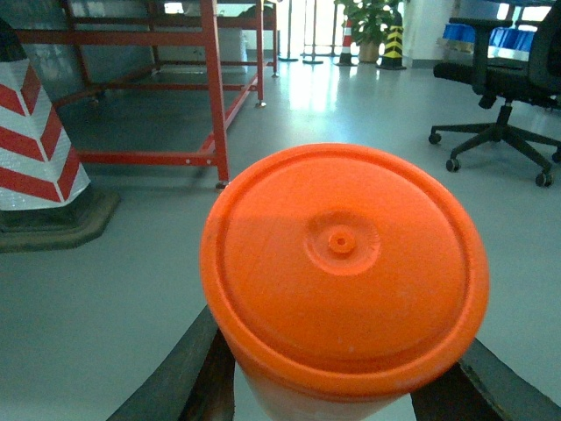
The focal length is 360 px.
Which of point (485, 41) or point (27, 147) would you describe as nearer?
point (27, 147)

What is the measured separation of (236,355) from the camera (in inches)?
2.61

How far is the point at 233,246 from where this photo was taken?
6.2 cm

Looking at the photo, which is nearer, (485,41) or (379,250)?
(379,250)

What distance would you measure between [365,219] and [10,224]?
1380 millimetres

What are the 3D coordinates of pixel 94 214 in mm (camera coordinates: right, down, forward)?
(-667, -13, 1213)

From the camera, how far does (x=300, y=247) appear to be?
0.062 metres

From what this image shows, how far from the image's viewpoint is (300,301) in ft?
0.198

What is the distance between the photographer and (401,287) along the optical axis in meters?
0.060

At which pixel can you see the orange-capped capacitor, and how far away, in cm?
(342,273), 6.1 cm

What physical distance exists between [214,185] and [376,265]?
4.875 feet

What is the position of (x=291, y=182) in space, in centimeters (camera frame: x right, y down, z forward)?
(0.1, -0.6, 6.4)

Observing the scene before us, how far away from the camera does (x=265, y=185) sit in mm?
65

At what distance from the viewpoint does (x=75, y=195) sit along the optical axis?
1.168 metres

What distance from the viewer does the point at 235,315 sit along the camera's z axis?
0.060 meters

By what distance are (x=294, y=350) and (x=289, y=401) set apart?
14 millimetres

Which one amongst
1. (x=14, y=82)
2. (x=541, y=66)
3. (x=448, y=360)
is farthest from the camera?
(x=541, y=66)
